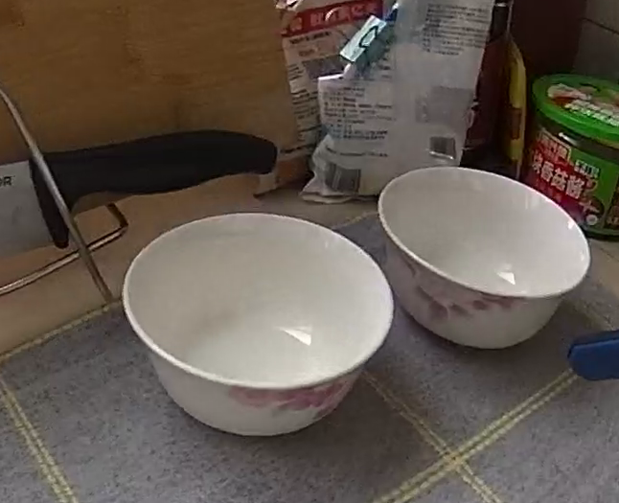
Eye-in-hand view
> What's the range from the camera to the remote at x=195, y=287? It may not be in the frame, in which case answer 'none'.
none
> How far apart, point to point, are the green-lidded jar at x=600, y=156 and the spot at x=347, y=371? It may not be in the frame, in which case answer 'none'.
271 mm
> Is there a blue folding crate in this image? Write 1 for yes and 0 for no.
0
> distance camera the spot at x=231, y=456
288 mm
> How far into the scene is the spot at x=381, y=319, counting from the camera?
291 mm
